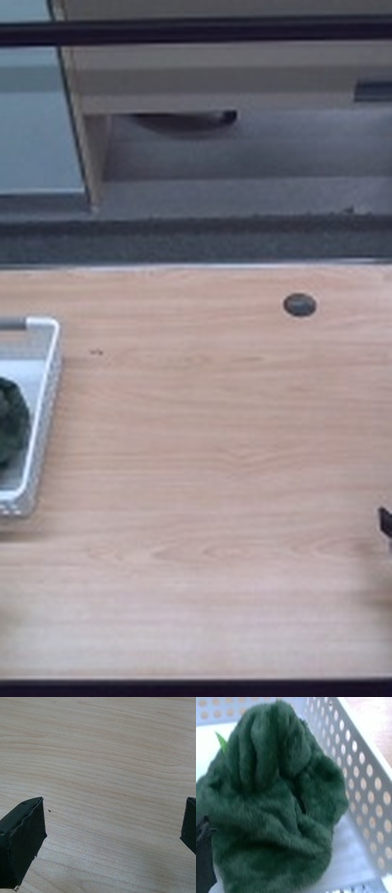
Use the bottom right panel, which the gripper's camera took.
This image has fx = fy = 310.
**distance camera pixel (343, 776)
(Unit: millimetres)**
Roughly 241 millimetres from the viewpoint.

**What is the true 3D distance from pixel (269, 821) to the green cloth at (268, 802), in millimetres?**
~13 millimetres

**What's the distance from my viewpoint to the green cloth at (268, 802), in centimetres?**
Around 19.4 centimetres.

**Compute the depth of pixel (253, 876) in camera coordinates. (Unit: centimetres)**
19.3 centimetres.

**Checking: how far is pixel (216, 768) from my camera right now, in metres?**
Approximately 0.214 metres.

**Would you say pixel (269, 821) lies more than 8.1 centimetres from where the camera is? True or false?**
true

